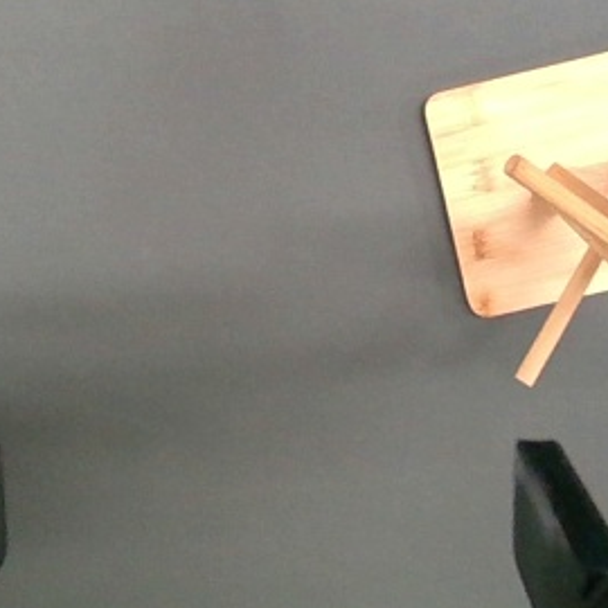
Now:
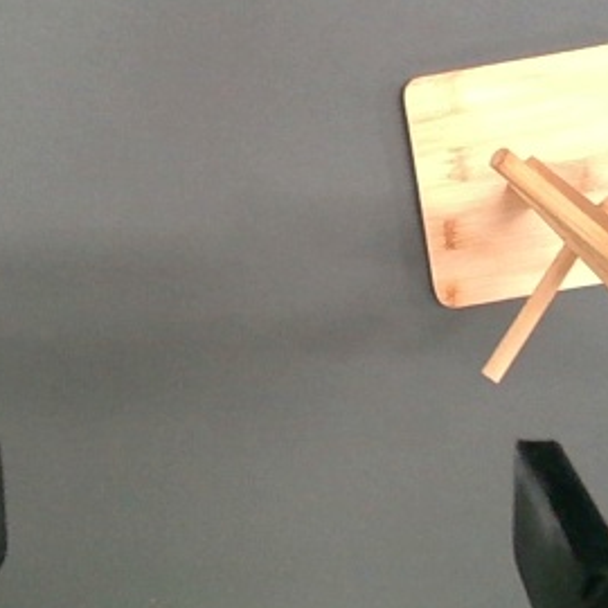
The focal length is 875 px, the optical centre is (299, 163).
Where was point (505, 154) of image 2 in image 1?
[518, 160]
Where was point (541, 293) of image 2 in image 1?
[569, 296]
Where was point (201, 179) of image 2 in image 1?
[233, 204]
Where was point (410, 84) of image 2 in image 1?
[431, 100]
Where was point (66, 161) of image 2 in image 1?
[102, 194]
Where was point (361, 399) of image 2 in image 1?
[402, 412]
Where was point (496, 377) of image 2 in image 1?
[529, 381]
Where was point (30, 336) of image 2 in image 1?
[76, 367]
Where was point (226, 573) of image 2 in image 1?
[280, 591]
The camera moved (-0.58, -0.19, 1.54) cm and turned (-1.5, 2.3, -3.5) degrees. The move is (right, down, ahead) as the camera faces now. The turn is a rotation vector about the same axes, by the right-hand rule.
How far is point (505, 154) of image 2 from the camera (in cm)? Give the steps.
In image 1: (518, 160)
Lens distortion: small
Corrected for the turn = (518, 160) rotated by (1.5, -2.3, 3.5) degrees = (482, 149)
Shift in x = 482 - 505 = -23 px
Pixels from centre = 482 - 299 = 183 px
Depth = (focal length * move right - pixels from centre * move ahead) / shift = (875 * (-0.58) - 183 * 1.54) / (-23) = (-507.5 - 281.82) / (-23) = -789.32 / (-23) = 34.3 cm
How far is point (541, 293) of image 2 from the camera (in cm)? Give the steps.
In image 1: (569, 296)
Lens distortion: small
Corrected for the turn = (569, 296) rotated by (1.5, -2.3, 3.5) degrees = (522, 286)
Shift in x = 522 - 541 = -19 px
Pixels from centre = 522 - 299 = 223 px
Depth = (focal length * move right - pixels from centre * move ahead) / shift = (875 * (-0.58) - 223 * 1.54) / (-19) = (-507.5 - 343.42) / (-19) = -850.92 / (-19) = 44.8 cm
